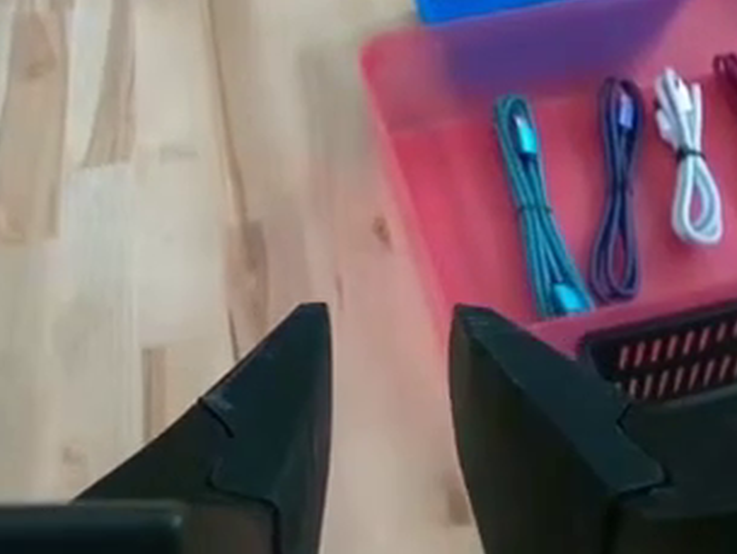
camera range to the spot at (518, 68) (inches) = 17
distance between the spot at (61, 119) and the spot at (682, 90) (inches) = 14
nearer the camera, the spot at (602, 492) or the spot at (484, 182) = spot at (602, 492)
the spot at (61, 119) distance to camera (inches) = 19
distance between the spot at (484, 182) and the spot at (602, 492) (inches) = 14
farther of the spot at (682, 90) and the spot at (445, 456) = spot at (682, 90)
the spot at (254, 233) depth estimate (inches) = 16
